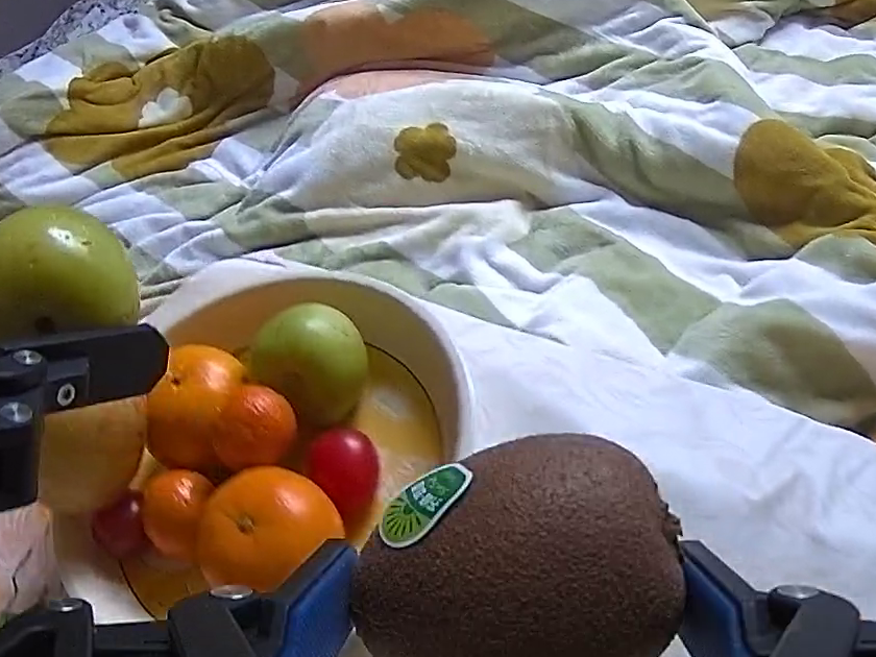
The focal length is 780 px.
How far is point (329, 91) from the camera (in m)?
0.814
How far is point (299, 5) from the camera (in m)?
0.955
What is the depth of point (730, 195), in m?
0.628
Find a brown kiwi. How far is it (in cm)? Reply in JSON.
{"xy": [542, 588], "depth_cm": 11.1}
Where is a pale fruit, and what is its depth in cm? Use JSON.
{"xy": [305, 354], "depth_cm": 30.8}
